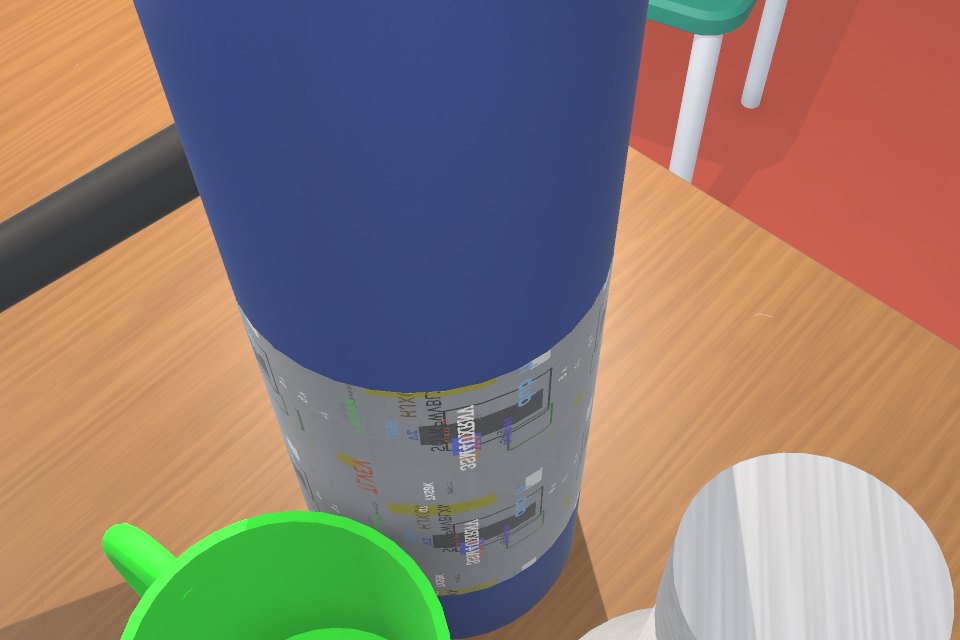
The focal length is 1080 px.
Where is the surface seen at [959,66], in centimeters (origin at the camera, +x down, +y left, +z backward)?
(-38.9, -73.5, -165.7)

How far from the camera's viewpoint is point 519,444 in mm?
251

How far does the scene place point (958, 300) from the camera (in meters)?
1.41

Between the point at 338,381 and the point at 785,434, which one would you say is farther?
the point at 785,434

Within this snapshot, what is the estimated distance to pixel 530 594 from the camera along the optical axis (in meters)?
0.34

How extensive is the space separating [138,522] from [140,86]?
0.716 feet

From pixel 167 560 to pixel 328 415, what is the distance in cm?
8.0

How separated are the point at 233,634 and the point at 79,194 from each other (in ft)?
0.44

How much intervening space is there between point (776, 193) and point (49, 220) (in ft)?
4.38

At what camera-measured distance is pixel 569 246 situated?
201 millimetres

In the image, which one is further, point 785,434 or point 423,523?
point 785,434

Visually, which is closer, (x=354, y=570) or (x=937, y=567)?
(x=937, y=567)

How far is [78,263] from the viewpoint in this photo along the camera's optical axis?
314 millimetres

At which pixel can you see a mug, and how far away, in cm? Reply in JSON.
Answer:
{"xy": [277, 583], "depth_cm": 30.9}

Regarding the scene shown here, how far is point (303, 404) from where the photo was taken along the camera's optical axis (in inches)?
9.46

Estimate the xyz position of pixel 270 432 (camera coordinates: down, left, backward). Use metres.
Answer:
(0.041, 0.076, -0.391)

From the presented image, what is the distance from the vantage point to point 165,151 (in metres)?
0.31

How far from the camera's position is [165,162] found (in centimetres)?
31.0
